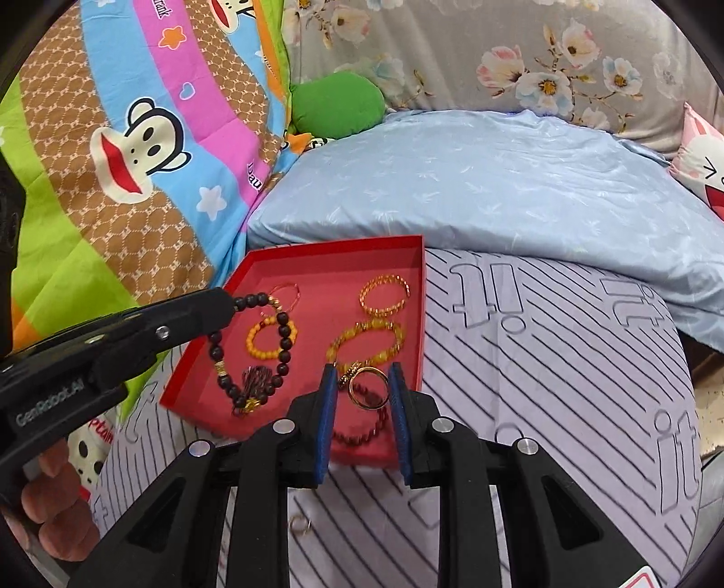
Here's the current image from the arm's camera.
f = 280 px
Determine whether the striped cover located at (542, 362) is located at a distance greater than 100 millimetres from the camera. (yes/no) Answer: yes
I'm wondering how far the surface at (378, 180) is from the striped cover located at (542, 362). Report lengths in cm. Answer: 40.5 centimetres
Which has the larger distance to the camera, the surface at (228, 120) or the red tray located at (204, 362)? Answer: the surface at (228, 120)
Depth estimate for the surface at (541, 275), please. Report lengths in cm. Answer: 28.9 centimetres
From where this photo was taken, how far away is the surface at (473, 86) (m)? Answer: 0.716 metres
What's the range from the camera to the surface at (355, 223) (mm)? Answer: 395 millimetres
